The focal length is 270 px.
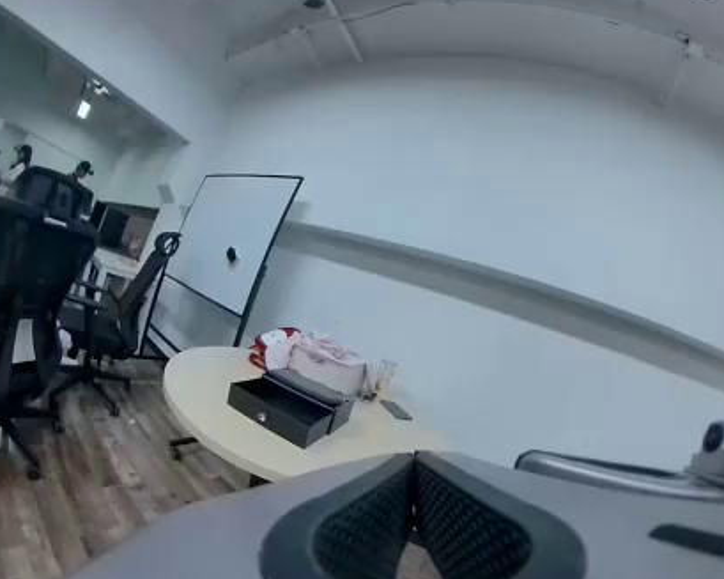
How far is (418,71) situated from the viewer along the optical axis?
165.6cm

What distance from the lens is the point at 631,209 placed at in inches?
32.58

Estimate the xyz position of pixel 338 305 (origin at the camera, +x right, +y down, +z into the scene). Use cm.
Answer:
(-13.2, 9.0, 152.8)

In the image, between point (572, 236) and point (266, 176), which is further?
point (266, 176)

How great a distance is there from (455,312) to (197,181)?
300.3cm

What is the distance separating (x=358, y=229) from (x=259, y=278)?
619 millimetres

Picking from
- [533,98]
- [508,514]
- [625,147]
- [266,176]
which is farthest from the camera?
[266,176]

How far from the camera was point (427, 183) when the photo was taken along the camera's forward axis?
1.347 m

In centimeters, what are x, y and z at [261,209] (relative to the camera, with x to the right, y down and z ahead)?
(-63.6, -50.1, 165.4)

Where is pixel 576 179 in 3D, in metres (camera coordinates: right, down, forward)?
(0.984, -0.554, 0.984)

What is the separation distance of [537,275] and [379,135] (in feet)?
4.219

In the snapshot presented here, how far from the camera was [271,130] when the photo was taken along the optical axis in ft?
7.239

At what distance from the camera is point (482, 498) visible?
5.8cm

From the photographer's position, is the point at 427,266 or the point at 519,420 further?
the point at 427,266

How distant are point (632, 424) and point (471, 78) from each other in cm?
214.5

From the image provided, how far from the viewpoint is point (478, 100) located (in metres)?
1.360

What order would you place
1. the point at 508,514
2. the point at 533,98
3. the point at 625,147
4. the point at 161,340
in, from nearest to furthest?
1. the point at 508,514
2. the point at 625,147
3. the point at 533,98
4. the point at 161,340

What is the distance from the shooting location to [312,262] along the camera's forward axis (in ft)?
5.590

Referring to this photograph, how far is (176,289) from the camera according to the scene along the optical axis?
240.6cm

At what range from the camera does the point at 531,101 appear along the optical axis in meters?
1.195

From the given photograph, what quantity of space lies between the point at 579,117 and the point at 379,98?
1.307 m

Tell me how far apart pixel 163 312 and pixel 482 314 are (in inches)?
112.62

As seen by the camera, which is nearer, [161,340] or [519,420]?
[519,420]
